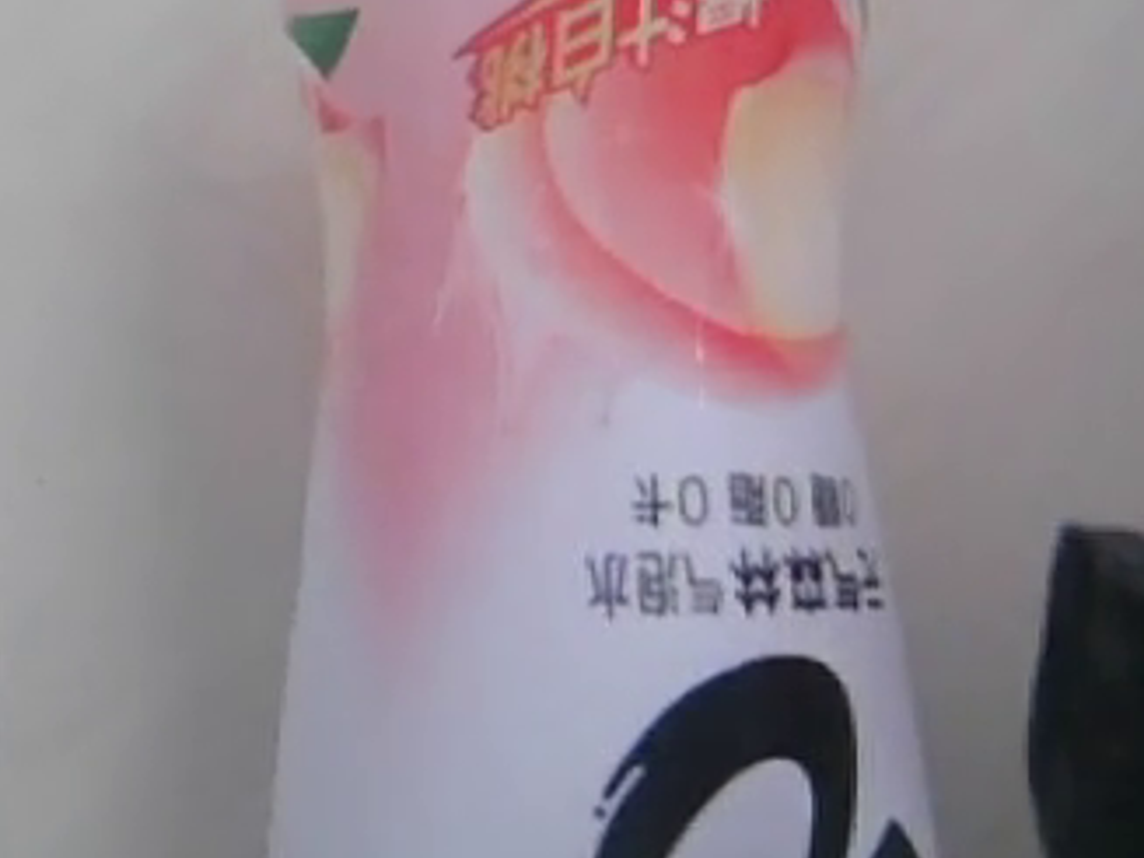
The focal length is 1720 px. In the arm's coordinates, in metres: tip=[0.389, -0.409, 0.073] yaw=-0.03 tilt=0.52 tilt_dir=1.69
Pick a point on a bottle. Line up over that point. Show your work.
Bottle: at (606, 849)
Where the gripper would land: (557, 609)
Error right in the picture ~ 0.005 m
Error up in the picture ~ -0.018 m
Picture right, in the arm's axes = (cos(yaw), sin(yaw)) = (cos(-0.03), sin(-0.03)) = (1.000, -0.030)
Picture up, in the arm's axes = (-sin(yaw), cos(yaw)) = (0.030, 1.000)
Move = error right * picture right + error up * picture up = 0.005 * (1.000, -0.030) + (-0.018) * (0.030, 1.000) = (0.004, -0.018) m
New position = tip + move = (0.389, -0.409) + (0.004, -0.018) = (0.393, -0.427) m
Distance to move = sqrt(0.004**2 + (-0.018)**2) = 0.018 m
Lined up already (within 0.02 m)? 0.018 < 0.02, so yes
